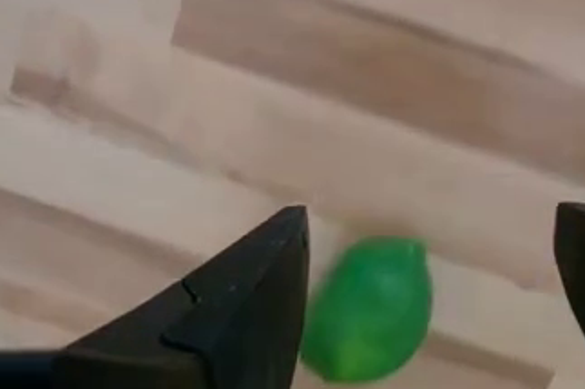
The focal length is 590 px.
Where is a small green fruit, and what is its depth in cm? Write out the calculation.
Pixel: (368, 308)
Edges: (366, 237), (366, 382)
Apparent size = 382 - 237 = 145 px
Physical size ~ 5.6 cm
Distance from the camera = focal length * physical size / apparent size = 590 * 5.6 / 145 = 22.8 cm
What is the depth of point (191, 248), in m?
0.258
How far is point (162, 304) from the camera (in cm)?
6.8
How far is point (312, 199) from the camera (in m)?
0.253
